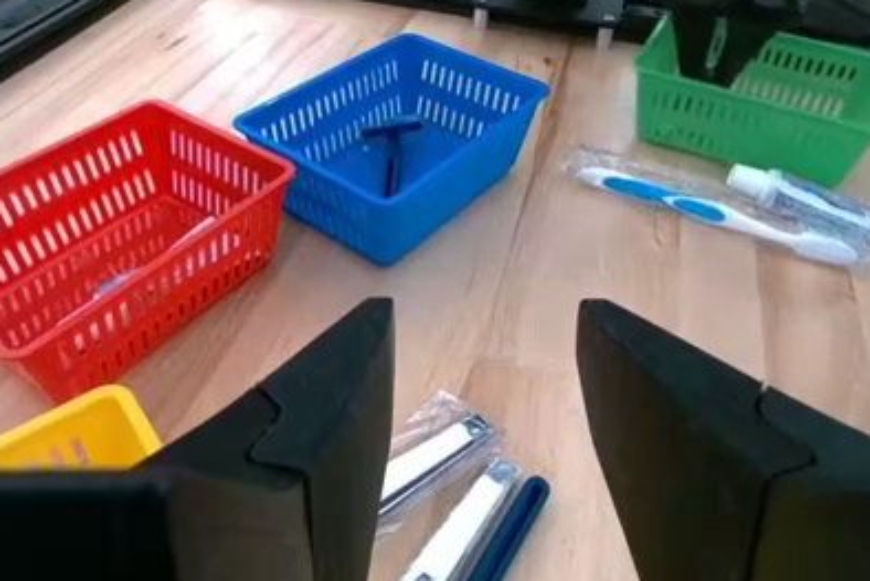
How far forward must the end effector still travel before its fingertips draw even with the toothbrush?
26.6cm
side-to-side offset of the toothbrush from fingertips
Right by 20.7cm
Compared with the jaws, is the yellow basket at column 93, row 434 on the left or the right?
Left
In the gripper's frame of reference, is the yellow basket up or down from the jaws' axis, and how much?
Down by 9.7cm
